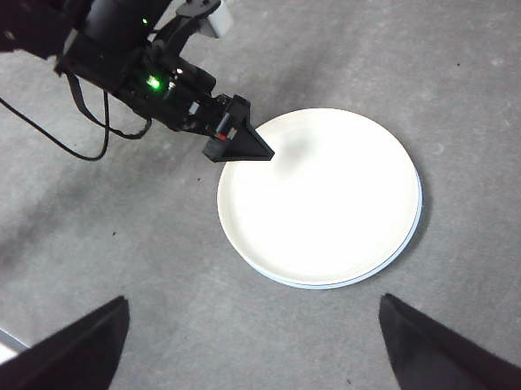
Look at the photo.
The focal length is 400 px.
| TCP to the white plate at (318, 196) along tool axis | 30.7 cm |
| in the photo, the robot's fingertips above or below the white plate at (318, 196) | below |
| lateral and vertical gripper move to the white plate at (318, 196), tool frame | right by 7.0 cm and down by 7.0 cm |
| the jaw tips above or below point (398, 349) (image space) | above |
